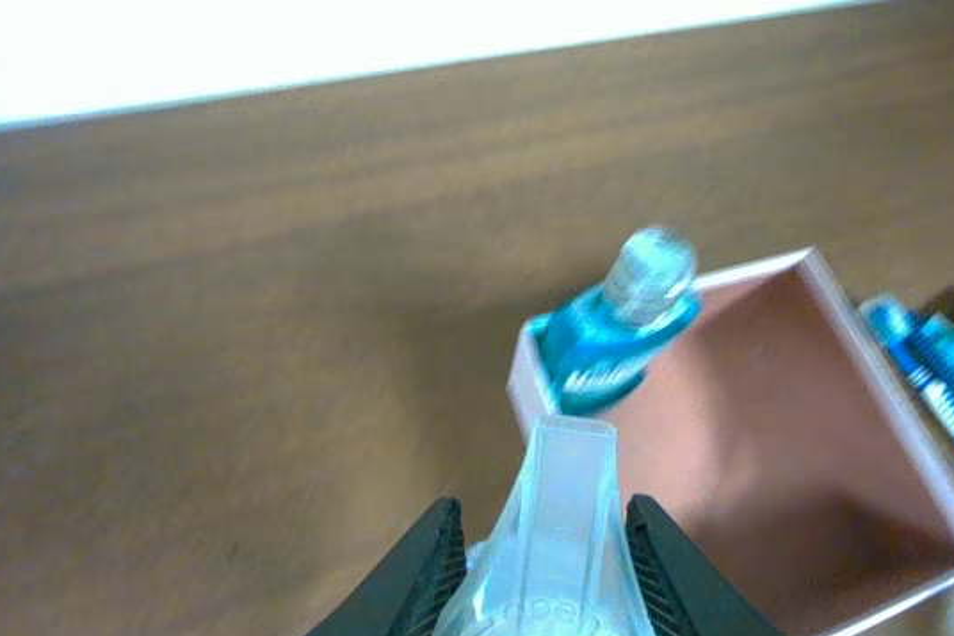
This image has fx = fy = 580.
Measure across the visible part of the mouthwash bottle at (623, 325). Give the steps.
Real size ≈ 4.8 cm
Opposite edges: (589, 290), (654, 357)
Size in pixels = sqrt((654 - 589)^2 + (357 - 290)^2) = 93 px
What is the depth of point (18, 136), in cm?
43.3
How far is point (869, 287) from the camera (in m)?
0.478
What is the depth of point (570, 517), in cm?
9.0
